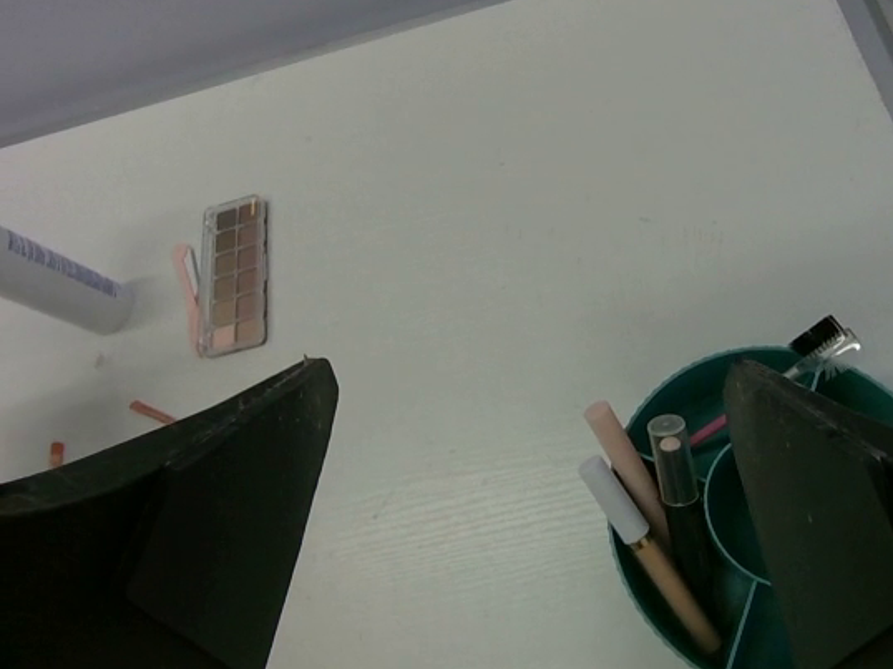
Which side of the frame should the arm head for if it wants to touch the palette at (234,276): right or left?
=> Left.
If the palette slid straight toward the gripper, which way would it move across this image, right or left?
=> Right.
